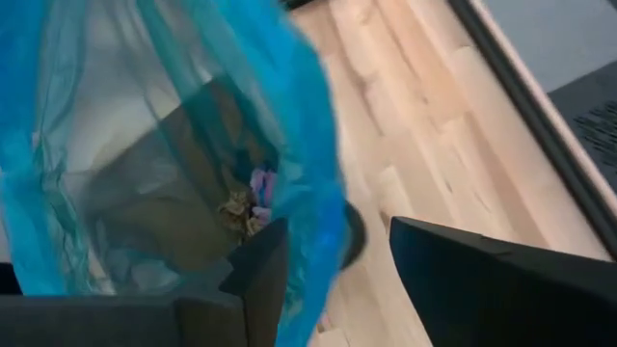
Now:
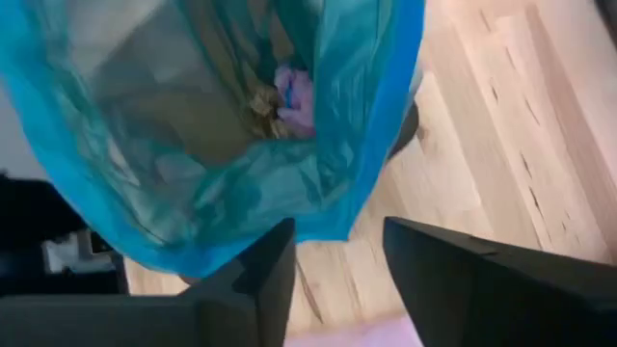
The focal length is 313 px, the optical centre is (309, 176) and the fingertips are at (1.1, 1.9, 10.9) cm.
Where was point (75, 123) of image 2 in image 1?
[60, 243]
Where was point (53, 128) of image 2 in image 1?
[39, 251]
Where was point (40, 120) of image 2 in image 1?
[28, 246]
